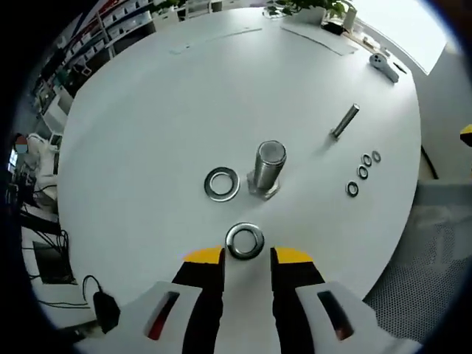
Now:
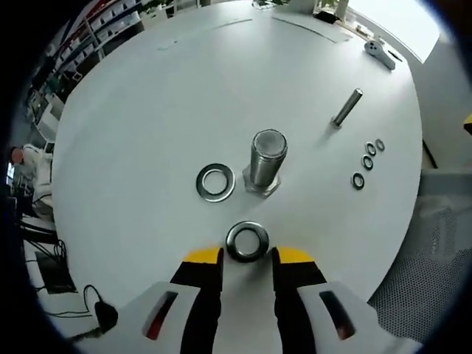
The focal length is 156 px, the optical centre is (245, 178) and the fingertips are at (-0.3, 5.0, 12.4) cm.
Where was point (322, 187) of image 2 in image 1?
[318, 194]
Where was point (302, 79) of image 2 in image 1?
[306, 91]
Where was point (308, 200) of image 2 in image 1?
[304, 204]
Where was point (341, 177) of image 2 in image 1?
[337, 185]
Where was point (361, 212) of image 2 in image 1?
[354, 219]
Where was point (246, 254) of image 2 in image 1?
[243, 252]
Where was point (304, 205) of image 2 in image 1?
[300, 209]
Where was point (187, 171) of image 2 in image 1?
[196, 173]
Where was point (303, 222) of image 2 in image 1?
[298, 225]
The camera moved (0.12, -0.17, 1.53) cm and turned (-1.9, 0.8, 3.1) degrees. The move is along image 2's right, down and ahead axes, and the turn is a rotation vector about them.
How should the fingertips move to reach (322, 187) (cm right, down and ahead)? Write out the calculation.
Same point in image 1: (318, 194)
Lens distortion: small
With the camera's turn undone = (318, 194) rotated by (1.9, -0.8, -3.1) degrees = (316, 185)
Parallax in x = 316 - 322 = -6 px, too small to triangulate
Depth by eye: about 14.0 cm
Right of the camera: about 7.6 cm
Down from the camera: about 0.9 cm
Offset = (right, down, depth) - fingertips = (7.6, 0.9, 14.0) - (-0.3, 5.0, 12.4) = (7.9, -4.1, 1.6) cm
Between the fingers? no
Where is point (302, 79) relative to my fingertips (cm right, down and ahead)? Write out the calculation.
Same point in image 1: (306, 91)
Lens distortion: too large to triangulate
Depth by eye: about 18.6 cm
Right of the camera: about 8.4 cm
Down from the camera: about -14.7 cm
Offset = (right, down, depth) - fingertips = (8.4, -14.7, 18.6) - (-0.3, 5.0, 12.4) = (8.7, -19.7, 6.2) cm
Between the fingers? no
